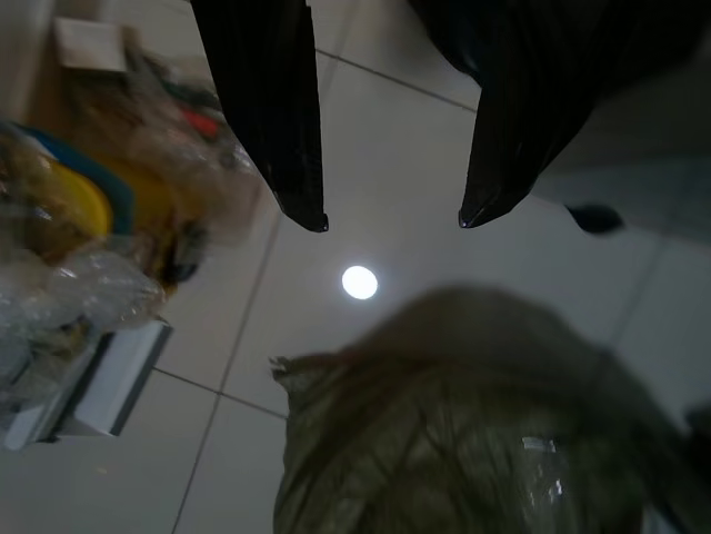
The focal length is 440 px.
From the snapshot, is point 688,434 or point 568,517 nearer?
point 568,517

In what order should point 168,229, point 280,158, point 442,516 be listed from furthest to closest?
point 168,229, point 442,516, point 280,158

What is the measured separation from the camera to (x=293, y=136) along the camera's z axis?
76mm

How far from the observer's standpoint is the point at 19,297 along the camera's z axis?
0.386 metres

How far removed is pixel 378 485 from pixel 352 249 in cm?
40.6

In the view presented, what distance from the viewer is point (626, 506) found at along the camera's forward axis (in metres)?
0.369

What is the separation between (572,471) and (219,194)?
1.789 feet

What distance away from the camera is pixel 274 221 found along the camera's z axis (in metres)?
0.723

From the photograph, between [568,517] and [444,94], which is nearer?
[568,517]

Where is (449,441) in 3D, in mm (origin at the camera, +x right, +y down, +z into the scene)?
(87, 153, 403)

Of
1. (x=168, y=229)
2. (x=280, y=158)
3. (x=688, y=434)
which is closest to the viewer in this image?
(x=280, y=158)

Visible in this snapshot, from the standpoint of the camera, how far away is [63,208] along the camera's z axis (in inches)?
16.69

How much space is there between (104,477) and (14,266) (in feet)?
2.103

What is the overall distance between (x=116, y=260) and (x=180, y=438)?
1.884 ft

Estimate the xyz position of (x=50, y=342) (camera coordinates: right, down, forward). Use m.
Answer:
(-0.307, 0.067, 0.438)

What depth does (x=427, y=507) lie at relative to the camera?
1.199 ft

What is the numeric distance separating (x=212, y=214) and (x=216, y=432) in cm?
42.2

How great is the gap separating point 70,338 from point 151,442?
18.29 inches

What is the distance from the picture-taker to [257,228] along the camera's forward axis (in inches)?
28.60

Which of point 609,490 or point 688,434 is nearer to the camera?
point 609,490

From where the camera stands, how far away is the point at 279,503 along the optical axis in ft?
1.966

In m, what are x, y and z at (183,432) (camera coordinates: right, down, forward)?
(-0.323, 0.295, 0.824)

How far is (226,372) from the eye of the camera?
789 mm
